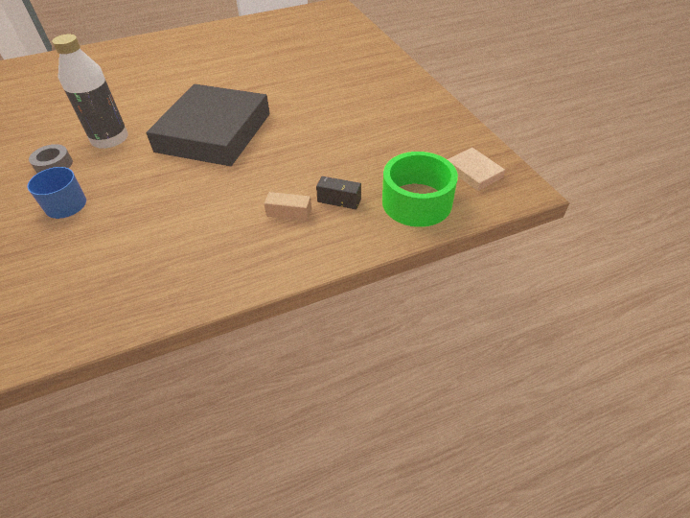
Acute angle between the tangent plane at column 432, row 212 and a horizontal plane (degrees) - 90 deg
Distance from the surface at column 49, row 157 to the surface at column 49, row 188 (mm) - 94 mm
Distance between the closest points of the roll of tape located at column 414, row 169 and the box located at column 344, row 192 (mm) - 28 mm
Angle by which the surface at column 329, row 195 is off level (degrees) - 90 deg
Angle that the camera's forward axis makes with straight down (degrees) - 41 deg
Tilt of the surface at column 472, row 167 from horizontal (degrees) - 0 deg
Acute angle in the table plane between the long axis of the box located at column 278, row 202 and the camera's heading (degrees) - 78 deg
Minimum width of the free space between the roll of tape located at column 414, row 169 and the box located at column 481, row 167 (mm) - 34 mm
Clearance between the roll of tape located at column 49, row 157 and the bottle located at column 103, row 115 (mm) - 37 mm
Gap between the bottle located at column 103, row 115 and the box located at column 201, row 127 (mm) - 61 mm
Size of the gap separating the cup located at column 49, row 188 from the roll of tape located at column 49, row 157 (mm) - 48 mm
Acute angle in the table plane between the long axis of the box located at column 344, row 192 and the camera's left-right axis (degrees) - 17 deg
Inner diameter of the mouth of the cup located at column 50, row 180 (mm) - 53 mm
